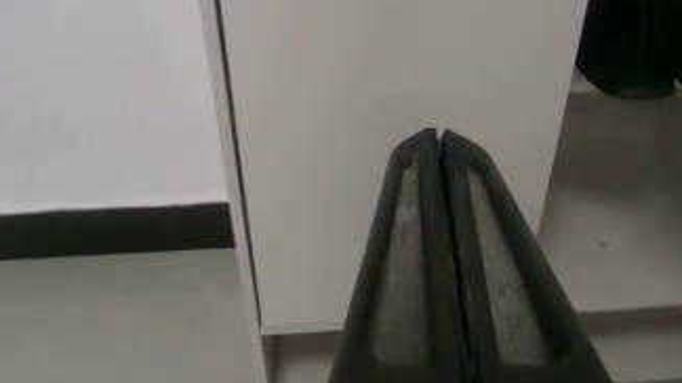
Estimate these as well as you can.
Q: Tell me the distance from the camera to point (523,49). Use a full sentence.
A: The camera sees point (523,49) at a depth of 0.448 m.
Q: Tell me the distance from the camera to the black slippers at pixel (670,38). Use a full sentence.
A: The camera sees the black slippers at pixel (670,38) at a depth of 0.584 m.
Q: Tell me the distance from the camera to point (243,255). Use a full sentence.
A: The camera sees point (243,255) at a depth of 0.535 m.
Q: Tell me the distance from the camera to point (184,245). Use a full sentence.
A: The camera sees point (184,245) at a depth of 0.871 m.
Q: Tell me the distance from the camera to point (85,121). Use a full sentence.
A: The camera sees point (85,121) at a depth of 0.765 m.
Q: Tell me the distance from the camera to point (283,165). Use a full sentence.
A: The camera sees point (283,165) at a depth of 0.484 m.
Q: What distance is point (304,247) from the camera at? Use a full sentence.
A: Point (304,247) is at a depth of 0.538 m.
